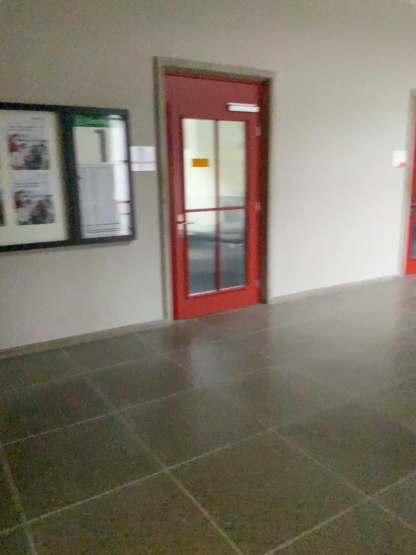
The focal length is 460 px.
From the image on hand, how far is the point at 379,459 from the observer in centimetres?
236

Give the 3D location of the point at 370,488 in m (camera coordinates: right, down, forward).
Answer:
(0.76, 1.01, 2.15)

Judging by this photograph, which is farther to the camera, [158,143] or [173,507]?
[158,143]

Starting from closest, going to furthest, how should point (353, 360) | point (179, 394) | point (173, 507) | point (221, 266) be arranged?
point (173, 507)
point (179, 394)
point (353, 360)
point (221, 266)

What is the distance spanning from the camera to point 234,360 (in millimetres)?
3654

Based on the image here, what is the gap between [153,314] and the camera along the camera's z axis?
4.46 m

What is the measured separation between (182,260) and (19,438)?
7.61 feet

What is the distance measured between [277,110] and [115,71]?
1802mm

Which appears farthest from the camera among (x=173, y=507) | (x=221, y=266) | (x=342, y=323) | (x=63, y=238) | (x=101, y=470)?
(x=221, y=266)

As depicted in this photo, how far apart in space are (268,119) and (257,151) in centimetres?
35

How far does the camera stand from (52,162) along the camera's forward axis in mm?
3748

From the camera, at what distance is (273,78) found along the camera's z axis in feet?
15.4

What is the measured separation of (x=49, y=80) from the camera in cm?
363

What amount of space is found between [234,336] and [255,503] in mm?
2172

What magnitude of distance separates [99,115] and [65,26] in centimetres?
70

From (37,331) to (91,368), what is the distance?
0.72 m

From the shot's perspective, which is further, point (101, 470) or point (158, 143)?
point (158, 143)

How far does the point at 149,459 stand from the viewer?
238cm

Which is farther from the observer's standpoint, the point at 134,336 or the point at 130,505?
the point at 134,336

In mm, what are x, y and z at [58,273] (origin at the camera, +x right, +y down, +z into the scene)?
(-1271, 15, 3938)

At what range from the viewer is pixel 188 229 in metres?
4.90

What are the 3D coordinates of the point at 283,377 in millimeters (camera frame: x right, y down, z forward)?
(555, 765, 3328)

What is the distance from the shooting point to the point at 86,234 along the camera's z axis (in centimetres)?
400
